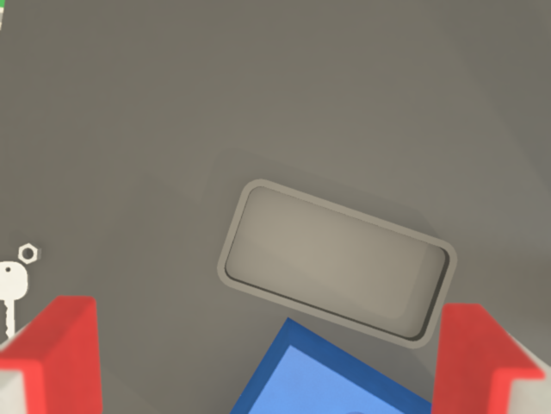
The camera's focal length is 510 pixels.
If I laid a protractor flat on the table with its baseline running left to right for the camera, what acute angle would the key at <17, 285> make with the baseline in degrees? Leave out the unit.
89
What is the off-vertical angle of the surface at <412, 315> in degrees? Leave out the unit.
90
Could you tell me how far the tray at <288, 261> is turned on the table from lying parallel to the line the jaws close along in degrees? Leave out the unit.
18
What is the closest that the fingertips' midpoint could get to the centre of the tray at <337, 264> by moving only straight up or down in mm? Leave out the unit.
45
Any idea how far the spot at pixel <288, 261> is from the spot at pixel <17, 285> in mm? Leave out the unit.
195
